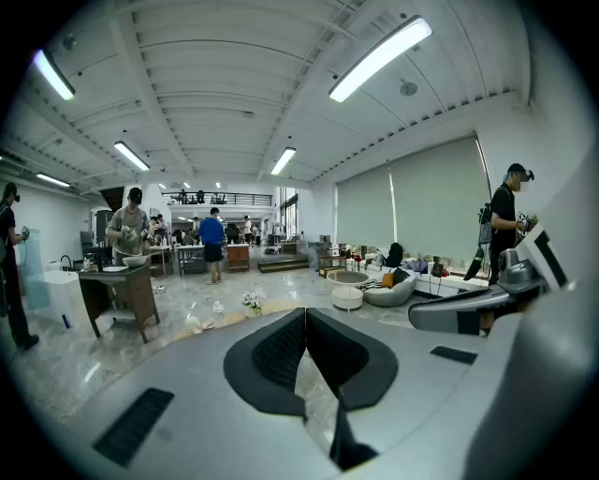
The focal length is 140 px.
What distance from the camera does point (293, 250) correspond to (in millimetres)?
5423

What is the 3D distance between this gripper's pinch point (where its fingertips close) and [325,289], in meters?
2.59

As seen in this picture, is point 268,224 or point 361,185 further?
point 268,224

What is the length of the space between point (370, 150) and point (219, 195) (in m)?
4.91

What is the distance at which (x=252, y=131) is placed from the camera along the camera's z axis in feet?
6.53

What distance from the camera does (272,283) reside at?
2.79m

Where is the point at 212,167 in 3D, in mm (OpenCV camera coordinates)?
(-2293, -1836, 3030)

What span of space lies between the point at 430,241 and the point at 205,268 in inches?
197.34

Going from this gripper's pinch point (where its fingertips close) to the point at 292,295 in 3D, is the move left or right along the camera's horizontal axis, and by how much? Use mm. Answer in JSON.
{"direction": "left", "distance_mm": 182}

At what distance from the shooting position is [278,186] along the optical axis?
13.580ft

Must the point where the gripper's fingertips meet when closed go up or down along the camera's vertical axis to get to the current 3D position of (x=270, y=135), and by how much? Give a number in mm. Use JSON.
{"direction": "up", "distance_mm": 1889}

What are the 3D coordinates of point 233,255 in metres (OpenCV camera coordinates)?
(-1.824, 0.423, 3.494)

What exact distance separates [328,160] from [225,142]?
90.78 inches

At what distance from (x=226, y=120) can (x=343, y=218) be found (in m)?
3.33

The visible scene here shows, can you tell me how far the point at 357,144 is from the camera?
2434mm

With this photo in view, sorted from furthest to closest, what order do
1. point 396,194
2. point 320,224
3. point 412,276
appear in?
point 320,224 → point 396,194 → point 412,276

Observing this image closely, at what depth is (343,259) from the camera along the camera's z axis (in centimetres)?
340.8

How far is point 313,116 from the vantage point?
5.673ft

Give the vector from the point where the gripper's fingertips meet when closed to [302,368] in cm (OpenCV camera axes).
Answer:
(-1.0, 95.6, 76.7)

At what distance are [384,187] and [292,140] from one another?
2066mm

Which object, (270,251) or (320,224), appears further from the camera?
(270,251)

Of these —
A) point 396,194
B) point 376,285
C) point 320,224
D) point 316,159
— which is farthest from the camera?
point 320,224

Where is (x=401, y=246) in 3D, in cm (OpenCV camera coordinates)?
(185.3, 12.7, 237.3)

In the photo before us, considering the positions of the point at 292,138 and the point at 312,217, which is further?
the point at 312,217

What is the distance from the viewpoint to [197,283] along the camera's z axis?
2529 millimetres

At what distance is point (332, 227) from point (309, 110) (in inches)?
113.40

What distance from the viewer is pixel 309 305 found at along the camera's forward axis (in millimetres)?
1923
